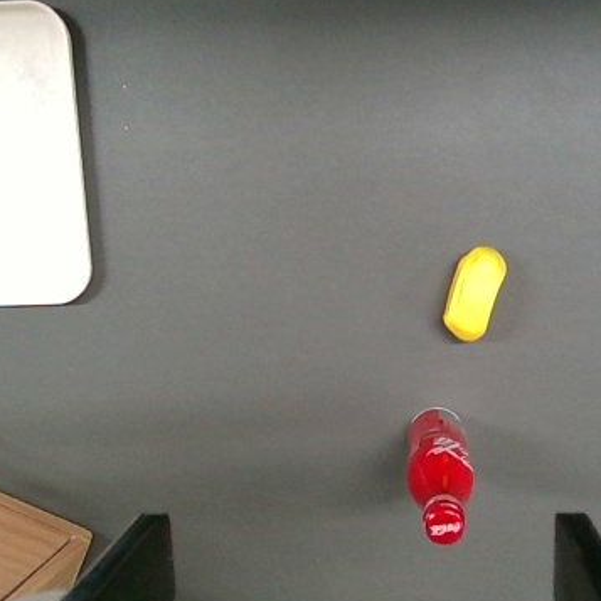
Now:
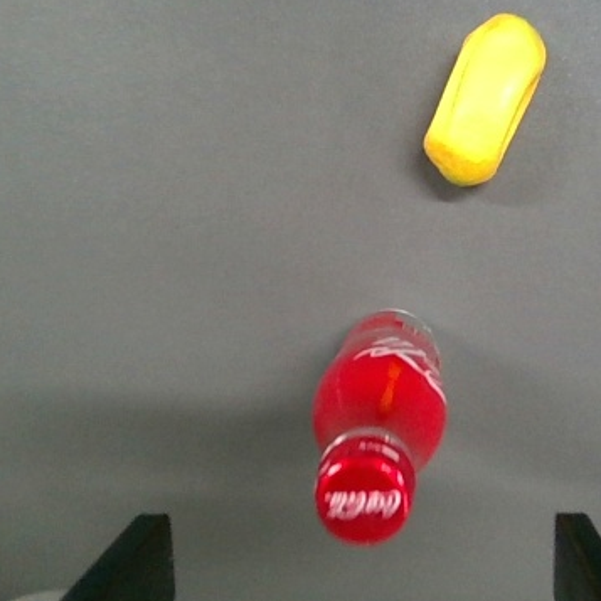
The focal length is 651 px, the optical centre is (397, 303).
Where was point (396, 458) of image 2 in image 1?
[456, 508]
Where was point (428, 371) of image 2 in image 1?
[462, 456]
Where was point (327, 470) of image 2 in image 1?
[428, 517]
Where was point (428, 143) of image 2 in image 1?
[445, 320]
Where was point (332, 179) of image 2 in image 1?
[393, 339]
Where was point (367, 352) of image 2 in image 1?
[432, 451]
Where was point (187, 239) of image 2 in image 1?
[313, 381]
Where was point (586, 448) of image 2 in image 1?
[555, 475]
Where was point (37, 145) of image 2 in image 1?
[223, 337]
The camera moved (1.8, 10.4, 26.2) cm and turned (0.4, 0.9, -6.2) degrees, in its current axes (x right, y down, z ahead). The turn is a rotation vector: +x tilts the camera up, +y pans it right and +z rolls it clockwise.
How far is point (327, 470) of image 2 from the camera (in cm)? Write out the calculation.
Same point in image 1: (428, 517)
Lens distortion: small
With the camera's turn undone = (428, 517) rotated by (-0.4, -0.9, 6.2) degrees = (394, 524)
Parallax in x = 394 − 327 = 67 px
Pixels from centre = 394 − 397 = -3 px
Depth = (focal length × move right − pixels from centre × move ahead) / parallax = (651 × 1.8 − (-3) × 26.2) / 67 = (1171.8 − (-78.6)) / 67 = 1250.4 / 67 = 18.7 cm
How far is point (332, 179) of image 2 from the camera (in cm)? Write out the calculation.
Same point in image 1: (393, 339)
Lens distortion: small
With the camera's turn undone = (393, 339) rotated by (-0.4, -0.9, 6.2) degrees = (379, 342)
Parallax in y = 342 − 179 = 163 px
Pixels from centre = 342 − 303 = 39 px
Depth = (focal length × move down − pixels from centre × move ahead) / parallax = (651 × 10.4 − 39 × 26.2) / 163 = (6770.4 − 1021.8) / 163 = 5748.6 / 163 = 35.3 cm
